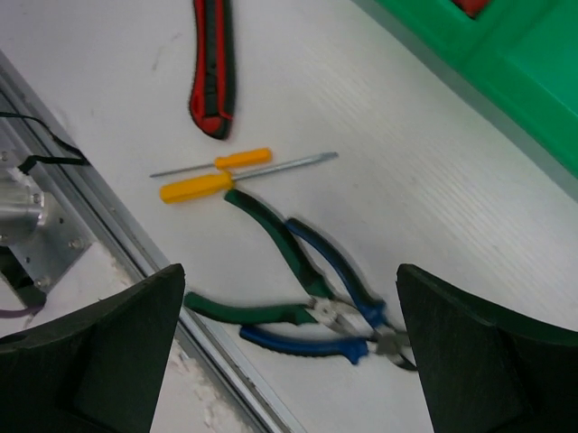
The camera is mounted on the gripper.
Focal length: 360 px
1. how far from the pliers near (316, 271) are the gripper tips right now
14.5 cm.
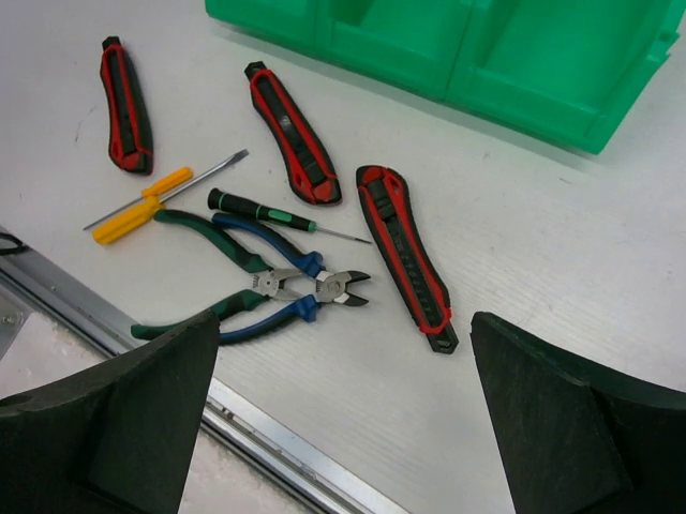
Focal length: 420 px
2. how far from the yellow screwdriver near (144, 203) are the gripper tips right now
29.9 cm.
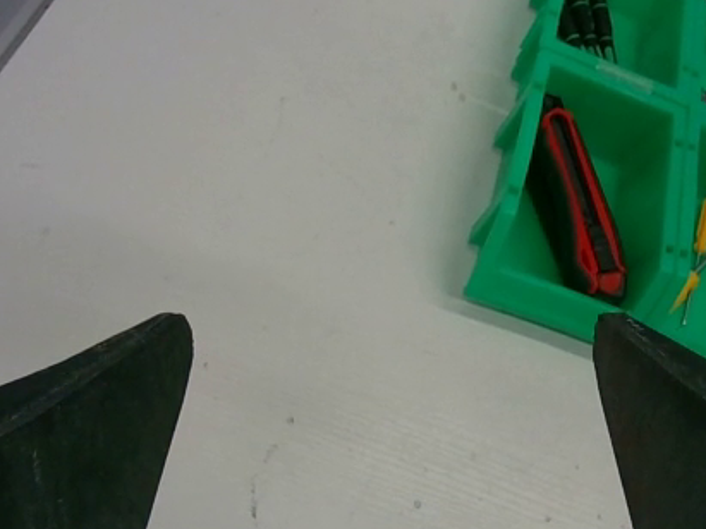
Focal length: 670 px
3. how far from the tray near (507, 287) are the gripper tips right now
29.0 cm.
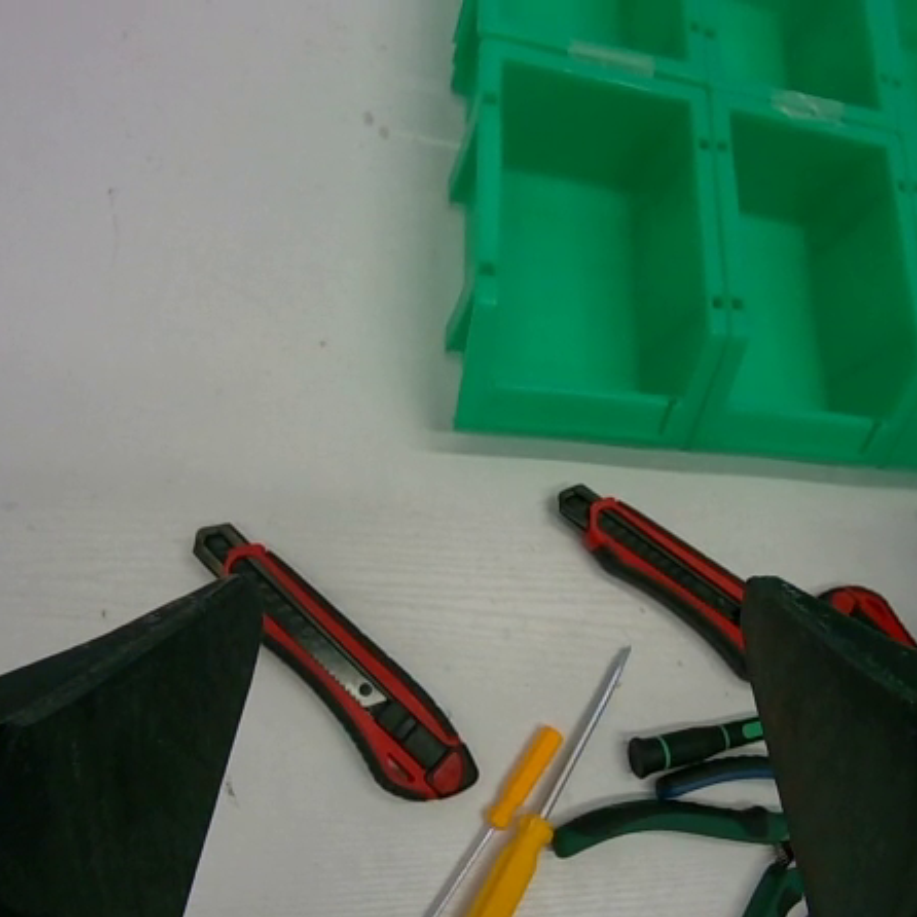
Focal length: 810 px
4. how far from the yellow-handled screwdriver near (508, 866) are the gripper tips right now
23.9 cm.
